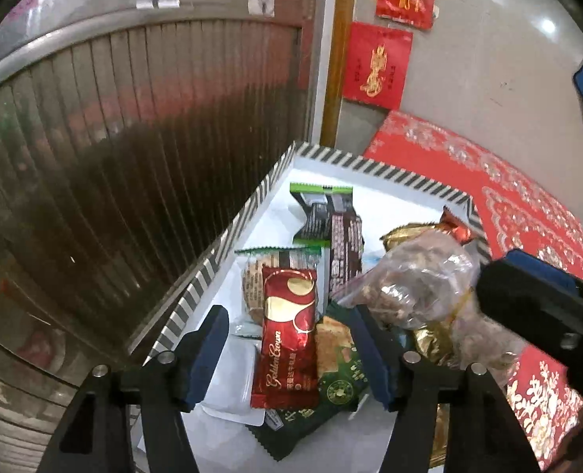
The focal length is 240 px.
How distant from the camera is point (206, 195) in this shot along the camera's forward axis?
38.7 centimetres

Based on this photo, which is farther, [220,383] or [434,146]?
[434,146]

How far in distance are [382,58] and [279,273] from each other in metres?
0.70

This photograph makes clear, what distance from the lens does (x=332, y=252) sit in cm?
17.6

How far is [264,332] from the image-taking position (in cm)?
12.1

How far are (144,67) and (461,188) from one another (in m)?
0.47

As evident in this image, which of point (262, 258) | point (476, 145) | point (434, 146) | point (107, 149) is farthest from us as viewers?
point (476, 145)

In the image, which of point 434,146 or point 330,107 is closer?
point 434,146

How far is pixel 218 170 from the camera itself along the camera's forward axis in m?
0.39

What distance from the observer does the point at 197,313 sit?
146mm

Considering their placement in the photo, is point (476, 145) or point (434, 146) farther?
point (476, 145)

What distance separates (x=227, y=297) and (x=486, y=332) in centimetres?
16.3

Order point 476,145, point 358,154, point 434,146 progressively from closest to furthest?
point 434,146
point 476,145
point 358,154

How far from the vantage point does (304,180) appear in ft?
0.90

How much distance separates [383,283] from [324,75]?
2.100 ft

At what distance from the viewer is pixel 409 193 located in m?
0.26

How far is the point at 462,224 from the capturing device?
197 millimetres

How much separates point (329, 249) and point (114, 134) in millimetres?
249

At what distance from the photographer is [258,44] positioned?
32.2 cm

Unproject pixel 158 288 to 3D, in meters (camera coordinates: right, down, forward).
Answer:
(-0.218, 0.084, 0.351)

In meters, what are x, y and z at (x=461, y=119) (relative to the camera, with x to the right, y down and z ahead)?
(0.497, -0.351, 0.524)

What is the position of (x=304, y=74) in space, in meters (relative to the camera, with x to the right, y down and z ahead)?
(0.033, -0.408, 0.514)

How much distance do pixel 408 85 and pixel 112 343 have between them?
0.90 m
